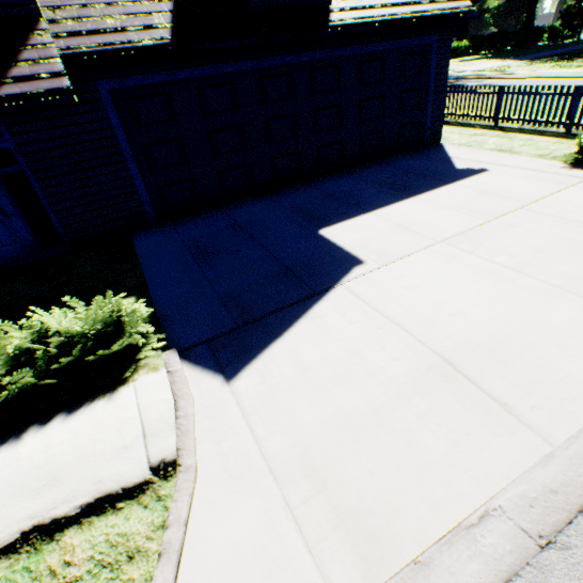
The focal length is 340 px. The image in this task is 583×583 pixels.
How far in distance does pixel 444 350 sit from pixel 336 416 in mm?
1469

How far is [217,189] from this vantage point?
8719mm

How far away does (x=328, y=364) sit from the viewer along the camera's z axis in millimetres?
3866

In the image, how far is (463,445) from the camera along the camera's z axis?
293 cm

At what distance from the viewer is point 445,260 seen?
538cm

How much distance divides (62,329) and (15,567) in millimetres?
2332

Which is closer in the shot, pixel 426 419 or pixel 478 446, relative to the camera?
pixel 478 446

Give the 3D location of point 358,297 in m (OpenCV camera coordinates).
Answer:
(0.97, 0.08, 4.89)

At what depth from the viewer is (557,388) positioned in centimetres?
324

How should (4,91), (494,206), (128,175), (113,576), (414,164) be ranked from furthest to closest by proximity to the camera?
(414,164) > (128,175) > (494,206) > (4,91) > (113,576)

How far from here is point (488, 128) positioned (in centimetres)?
1210

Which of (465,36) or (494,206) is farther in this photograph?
(465,36)

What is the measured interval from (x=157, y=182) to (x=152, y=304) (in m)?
3.84

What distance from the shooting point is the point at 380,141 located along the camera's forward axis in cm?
1030

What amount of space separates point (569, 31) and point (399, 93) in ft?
206

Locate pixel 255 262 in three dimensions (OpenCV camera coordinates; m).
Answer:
(-0.64, -0.53, 6.18)

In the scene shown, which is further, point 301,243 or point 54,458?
point 301,243

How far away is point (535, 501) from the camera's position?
8.29 feet

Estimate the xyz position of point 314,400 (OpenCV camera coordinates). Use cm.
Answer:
(24, 112, 350)

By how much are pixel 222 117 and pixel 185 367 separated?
6283mm

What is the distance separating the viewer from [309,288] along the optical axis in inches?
207

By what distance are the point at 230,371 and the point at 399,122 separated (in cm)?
965

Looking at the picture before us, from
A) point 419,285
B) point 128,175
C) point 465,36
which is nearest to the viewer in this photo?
point 419,285
